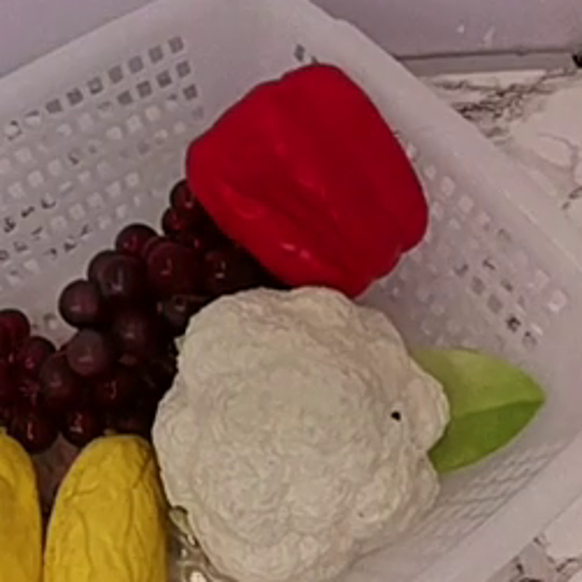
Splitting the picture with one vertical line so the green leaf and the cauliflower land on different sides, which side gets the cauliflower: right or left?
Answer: Left.
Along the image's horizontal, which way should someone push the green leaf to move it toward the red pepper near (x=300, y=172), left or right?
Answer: Left.
